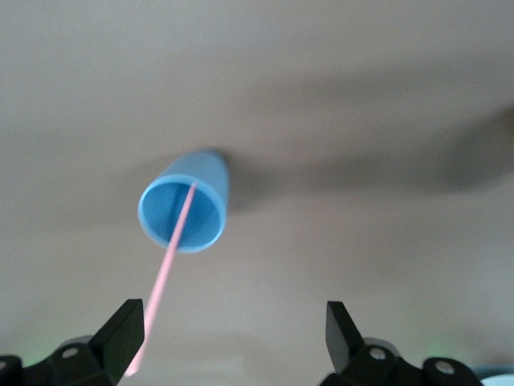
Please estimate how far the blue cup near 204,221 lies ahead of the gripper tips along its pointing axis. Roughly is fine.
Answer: 7 inches
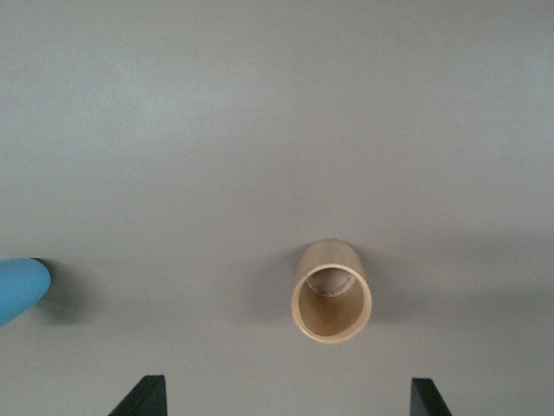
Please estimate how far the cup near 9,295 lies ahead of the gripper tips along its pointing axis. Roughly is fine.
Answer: 11 inches
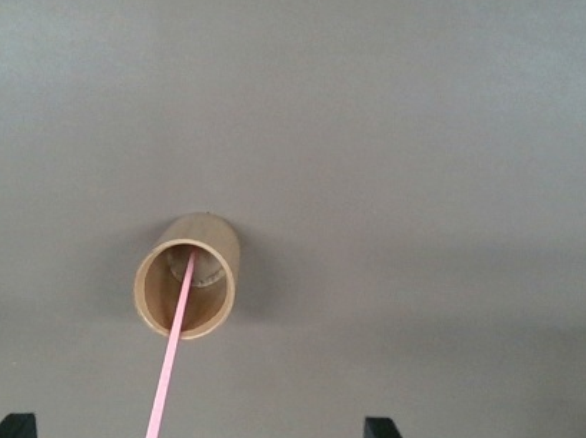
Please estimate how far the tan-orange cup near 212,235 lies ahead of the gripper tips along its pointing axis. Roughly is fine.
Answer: 12 inches
